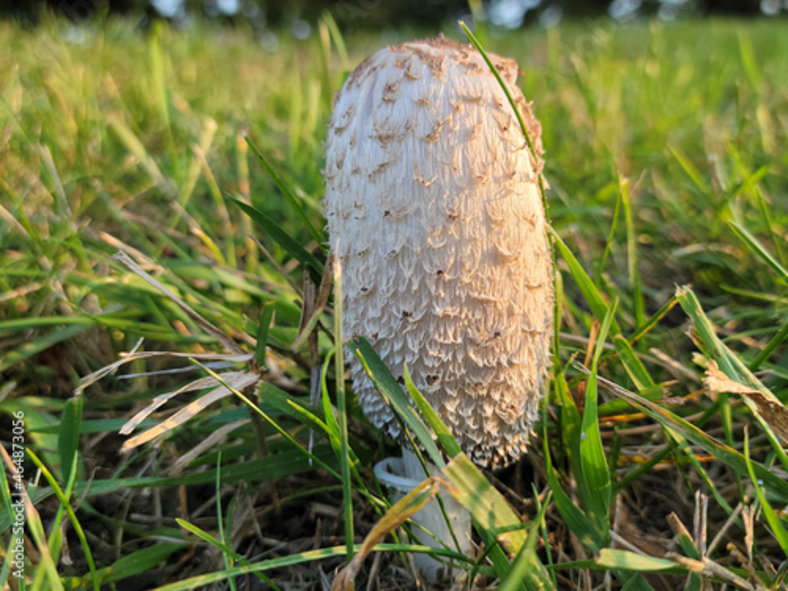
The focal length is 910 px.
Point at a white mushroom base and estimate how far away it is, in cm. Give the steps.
Pixel: (429, 514)
Endpoints: (396, 457), (457, 572)
Size in pixels = √((457 − 396)² + (572 − 457)²) = 130 px
Physical size ≈ 3.4 cm
Distance = focal length × physical size / size in pixels = 910 × 3.4 / 130 = 23.8 cm
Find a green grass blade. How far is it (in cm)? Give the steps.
Pixel: (594, 446)
Endpoints: (604, 541), (617, 301)
Size in pixels = √((617 − 604)² + (541 − 301)²) = 240 px
Physical size ≈ 5.4 cm
Distance = focal length × physical size / size in pixels = 910 × 5.4 / 240 = 20.5 cm
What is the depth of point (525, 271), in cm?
21.4
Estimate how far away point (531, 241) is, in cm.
21.5
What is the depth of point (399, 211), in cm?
20.7
